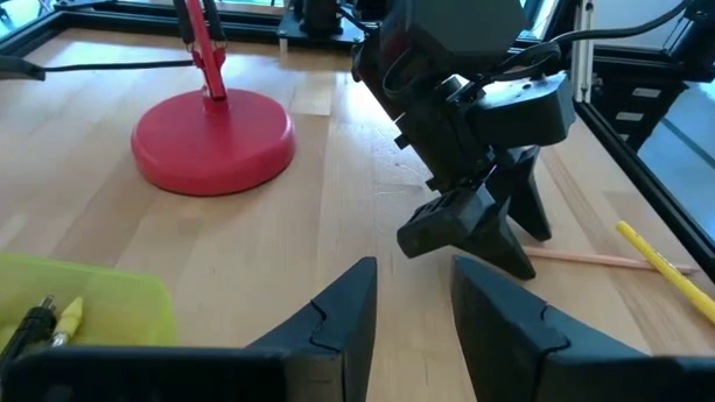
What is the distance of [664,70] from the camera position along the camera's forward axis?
577mm

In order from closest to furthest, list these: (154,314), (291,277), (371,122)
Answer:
(154,314), (291,277), (371,122)

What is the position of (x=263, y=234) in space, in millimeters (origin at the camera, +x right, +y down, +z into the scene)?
(-77, 28, 309)

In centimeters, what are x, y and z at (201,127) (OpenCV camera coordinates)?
(-14.6, -6.9, 35.7)

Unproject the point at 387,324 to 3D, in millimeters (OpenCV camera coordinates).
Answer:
(21, 86, 261)

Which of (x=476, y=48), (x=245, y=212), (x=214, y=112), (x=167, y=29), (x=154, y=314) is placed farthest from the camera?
(x=167, y=29)

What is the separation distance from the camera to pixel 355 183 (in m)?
0.37

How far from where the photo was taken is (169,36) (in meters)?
0.56

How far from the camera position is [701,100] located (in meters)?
2.46

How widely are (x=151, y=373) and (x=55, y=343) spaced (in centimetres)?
25.0

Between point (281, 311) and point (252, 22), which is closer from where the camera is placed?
point (281, 311)

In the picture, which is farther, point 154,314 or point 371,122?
point 371,122

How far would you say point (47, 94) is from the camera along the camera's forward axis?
420 millimetres

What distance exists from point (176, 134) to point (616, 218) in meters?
0.42

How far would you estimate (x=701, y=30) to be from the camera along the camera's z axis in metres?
0.55

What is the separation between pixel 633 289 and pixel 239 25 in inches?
23.41

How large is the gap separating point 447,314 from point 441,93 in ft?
0.51

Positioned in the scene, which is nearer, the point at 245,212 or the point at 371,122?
the point at 245,212

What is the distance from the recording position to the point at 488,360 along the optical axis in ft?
0.24

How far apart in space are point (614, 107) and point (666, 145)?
1861 mm

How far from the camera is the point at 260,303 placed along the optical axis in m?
0.26

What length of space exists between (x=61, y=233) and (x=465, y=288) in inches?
12.64

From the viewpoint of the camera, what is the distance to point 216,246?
295 millimetres
